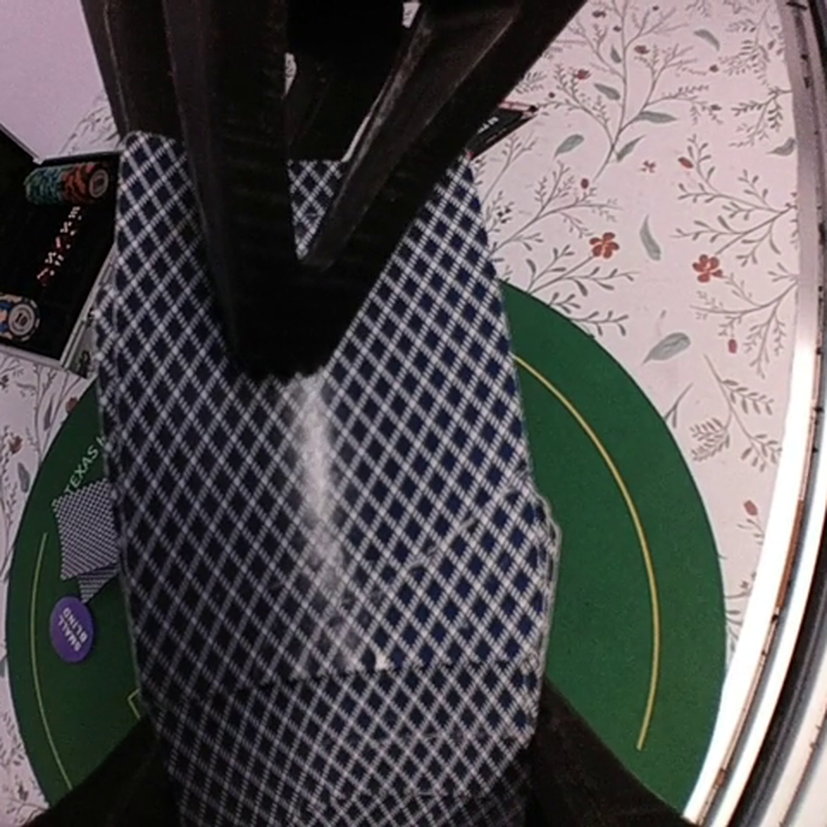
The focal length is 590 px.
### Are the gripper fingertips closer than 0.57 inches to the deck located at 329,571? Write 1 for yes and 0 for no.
0

